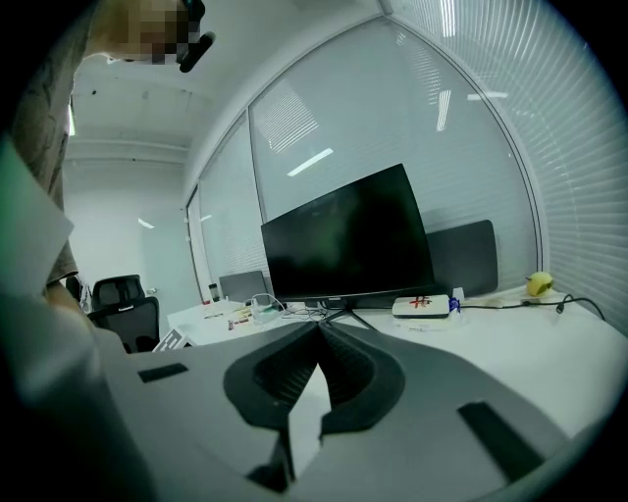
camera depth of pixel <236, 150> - 104.6 cm
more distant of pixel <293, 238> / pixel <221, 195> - Pixel <221, 195>
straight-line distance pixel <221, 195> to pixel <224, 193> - 7.1 cm
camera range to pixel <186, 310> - 116.7 cm
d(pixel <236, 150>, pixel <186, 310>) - 161.7 cm
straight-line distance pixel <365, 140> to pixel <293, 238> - 50.7 cm
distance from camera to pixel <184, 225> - 214.2 cm
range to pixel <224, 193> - 119.0 cm
